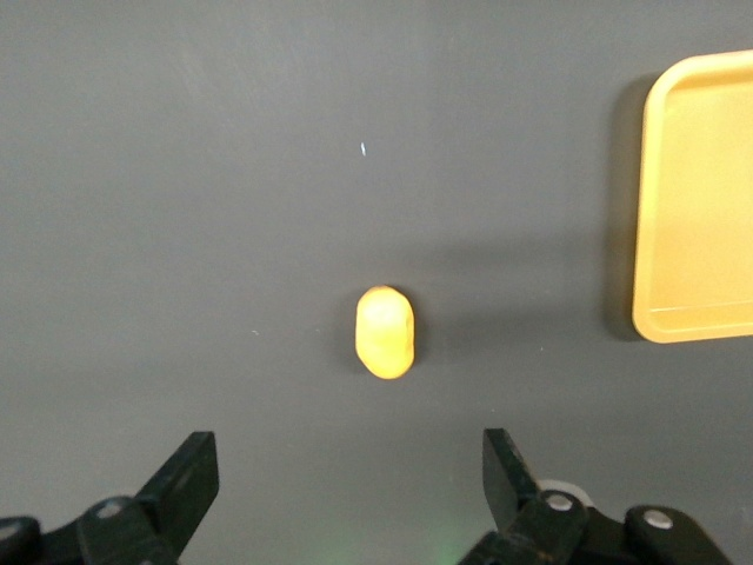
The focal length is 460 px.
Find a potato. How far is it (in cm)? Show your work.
Pixel: (385, 334)
Endpoints: (385, 285), (385, 379)
Apparent size = 379 − 285 = 94 px
True size ≈ 9.2 cm
Distance = focal length × true size / apparent size = 460 × 9.2 / 94 = 45.0 cm
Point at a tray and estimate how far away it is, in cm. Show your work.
Pixel: (700, 201)
Endpoints: (692, 58), (692, 339)
Apparent size = 339 − 58 = 281 px
True size ≈ 26.5 cm
Distance = focal length × true size / apparent size = 460 × 26.5 / 281 = 43.4 cm
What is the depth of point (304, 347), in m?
0.488
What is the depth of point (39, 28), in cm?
39.5
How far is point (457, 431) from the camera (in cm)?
52.0
